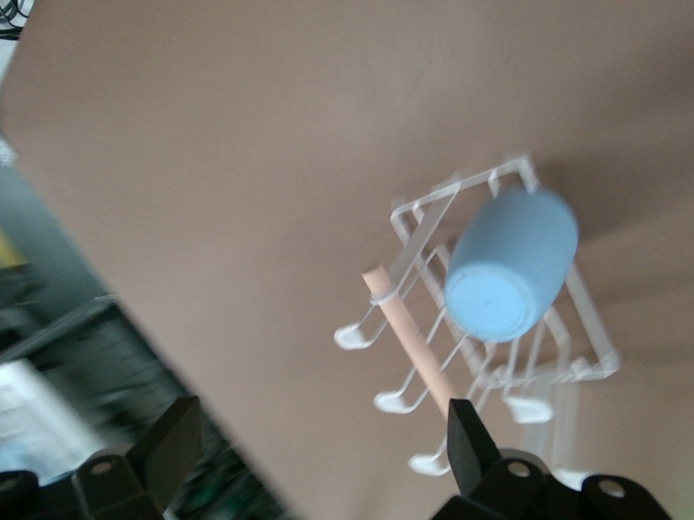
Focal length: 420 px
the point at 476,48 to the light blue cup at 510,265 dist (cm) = 19
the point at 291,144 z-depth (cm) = 43
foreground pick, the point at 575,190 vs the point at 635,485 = point at 635,485
